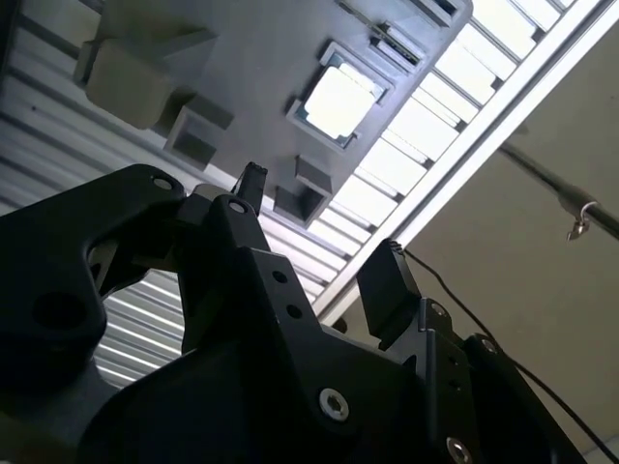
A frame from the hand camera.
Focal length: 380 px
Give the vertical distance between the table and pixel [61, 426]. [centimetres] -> about 28.0 cm
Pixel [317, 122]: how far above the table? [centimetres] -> about 2.0 cm
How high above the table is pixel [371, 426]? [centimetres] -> about 27.2 cm
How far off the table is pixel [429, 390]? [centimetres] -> about 26.0 cm
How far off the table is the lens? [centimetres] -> about 31.1 cm
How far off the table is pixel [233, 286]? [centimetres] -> about 24.4 cm
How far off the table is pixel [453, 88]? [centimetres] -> about 0.0 cm
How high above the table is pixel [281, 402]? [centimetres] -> about 27.2 cm
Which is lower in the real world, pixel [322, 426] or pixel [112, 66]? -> pixel [112, 66]
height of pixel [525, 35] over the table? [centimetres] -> about 0.0 cm
